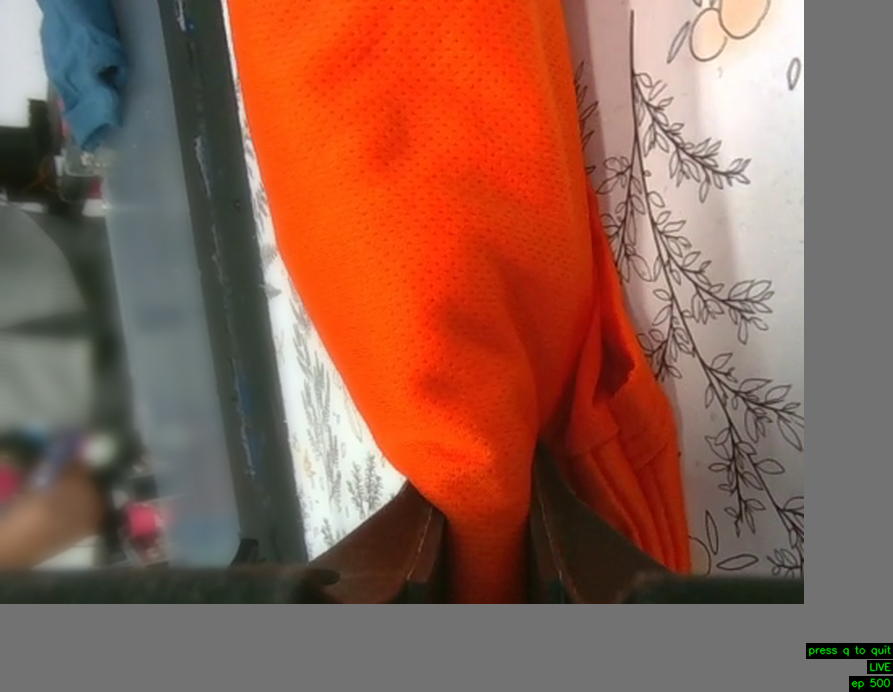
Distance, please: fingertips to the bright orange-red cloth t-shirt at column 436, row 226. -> ~6.4cm
